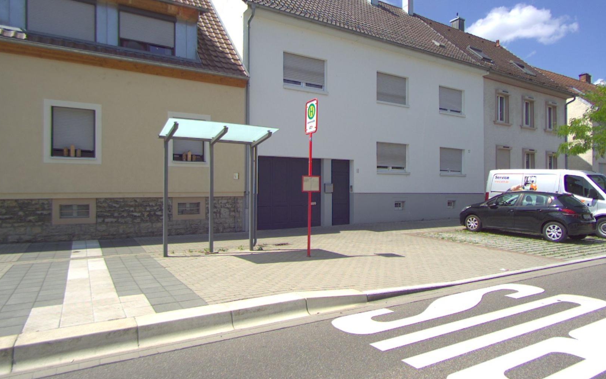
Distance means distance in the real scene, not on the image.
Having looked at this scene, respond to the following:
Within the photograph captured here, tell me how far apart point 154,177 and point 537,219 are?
11.8 metres

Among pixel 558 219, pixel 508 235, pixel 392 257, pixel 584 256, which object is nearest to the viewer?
pixel 392 257

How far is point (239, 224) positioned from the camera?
40.3 ft

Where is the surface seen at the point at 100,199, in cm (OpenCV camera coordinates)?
(-564, 26, 999)

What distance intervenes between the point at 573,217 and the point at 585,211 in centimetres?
56

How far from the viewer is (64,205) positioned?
31.4ft

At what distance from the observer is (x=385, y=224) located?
15241 mm

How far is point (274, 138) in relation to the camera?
509 inches

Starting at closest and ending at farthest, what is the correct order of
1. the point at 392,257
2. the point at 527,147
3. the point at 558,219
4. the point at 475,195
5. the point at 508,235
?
the point at 392,257, the point at 558,219, the point at 508,235, the point at 475,195, the point at 527,147

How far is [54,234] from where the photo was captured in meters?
9.45

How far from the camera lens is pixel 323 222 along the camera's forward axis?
1412cm

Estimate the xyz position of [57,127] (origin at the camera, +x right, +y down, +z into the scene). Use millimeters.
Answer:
(-6602, -1588, 9564)

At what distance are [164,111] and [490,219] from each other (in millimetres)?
11252

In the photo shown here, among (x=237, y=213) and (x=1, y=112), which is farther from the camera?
(x=237, y=213)

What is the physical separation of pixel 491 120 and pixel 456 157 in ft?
11.4

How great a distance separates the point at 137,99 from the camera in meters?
10.4

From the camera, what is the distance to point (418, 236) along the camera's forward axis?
12009 mm

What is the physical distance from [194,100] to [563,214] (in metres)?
11.4

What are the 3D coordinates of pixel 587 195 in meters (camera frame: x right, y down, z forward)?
(9.60, 0.18, 12.75)

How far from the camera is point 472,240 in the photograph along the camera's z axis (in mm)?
11153

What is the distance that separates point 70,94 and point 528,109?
23.4 metres
